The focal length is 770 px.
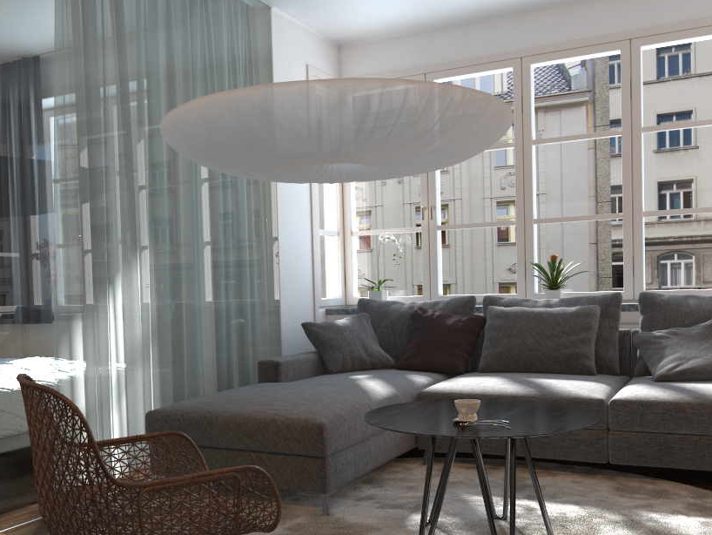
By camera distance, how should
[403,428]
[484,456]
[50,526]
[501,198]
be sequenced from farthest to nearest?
[501,198] → [484,456] → [403,428] → [50,526]

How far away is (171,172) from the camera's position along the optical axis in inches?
162

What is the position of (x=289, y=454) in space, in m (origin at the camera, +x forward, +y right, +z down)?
(3.24, -0.28, 0.80)

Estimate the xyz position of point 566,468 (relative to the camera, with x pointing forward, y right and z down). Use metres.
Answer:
(3.87, 1.06, 1.02)

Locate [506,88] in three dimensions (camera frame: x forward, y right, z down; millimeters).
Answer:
(62113, 11775, -13998)

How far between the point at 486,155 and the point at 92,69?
61046 millimetres

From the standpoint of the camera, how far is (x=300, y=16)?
5293 millimetres

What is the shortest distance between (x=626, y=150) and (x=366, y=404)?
8.59 feet

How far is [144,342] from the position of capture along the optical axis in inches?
152

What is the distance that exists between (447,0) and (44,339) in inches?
132

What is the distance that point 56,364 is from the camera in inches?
131

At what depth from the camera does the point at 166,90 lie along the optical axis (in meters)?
4.12

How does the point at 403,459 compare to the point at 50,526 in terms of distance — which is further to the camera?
the point at 403,459

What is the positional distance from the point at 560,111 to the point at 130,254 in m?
59.7

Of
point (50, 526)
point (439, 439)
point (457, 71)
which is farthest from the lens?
point (457, 71)

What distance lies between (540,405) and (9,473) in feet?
7.14

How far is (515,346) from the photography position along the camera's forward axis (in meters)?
4.44

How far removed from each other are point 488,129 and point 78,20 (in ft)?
6.44

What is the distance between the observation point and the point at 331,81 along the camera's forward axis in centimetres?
260

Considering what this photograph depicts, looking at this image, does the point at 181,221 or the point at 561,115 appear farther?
the point at 561,115

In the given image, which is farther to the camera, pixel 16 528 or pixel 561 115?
pixel 561 115

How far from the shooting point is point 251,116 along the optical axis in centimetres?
270

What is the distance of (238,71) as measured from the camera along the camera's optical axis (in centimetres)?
474
